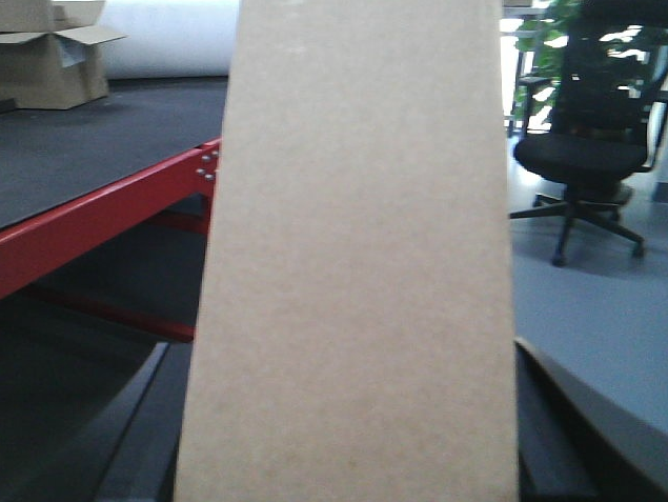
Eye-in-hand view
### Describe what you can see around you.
A plain tan, cardboard-like object fills the middle of the view, with dark gripper parts on either side at the bottom. Behind it on the left is a dark surface with a red frame, with cardboard at its far end. On the right, a black office chair stands on a grey floor with some green leaves behind it.

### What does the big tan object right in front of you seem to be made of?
It seems to be made of cardboard.

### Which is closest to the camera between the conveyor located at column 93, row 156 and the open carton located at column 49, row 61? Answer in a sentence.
Looking at the conveyor located at column 93, row 156 and the open carton located at column 49, row 61, what sits nearer the lens is the conveyor.

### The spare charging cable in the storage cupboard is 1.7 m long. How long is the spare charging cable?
1.7 m

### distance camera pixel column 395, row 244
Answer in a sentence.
From the lens, pixel column 395, row 244 is about 8.2 centimetres away.

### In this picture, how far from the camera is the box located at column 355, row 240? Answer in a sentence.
The camera is separated from the box located at column 355, row 240 by 8.3 centimetres.

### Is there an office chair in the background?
Yes, on the right.

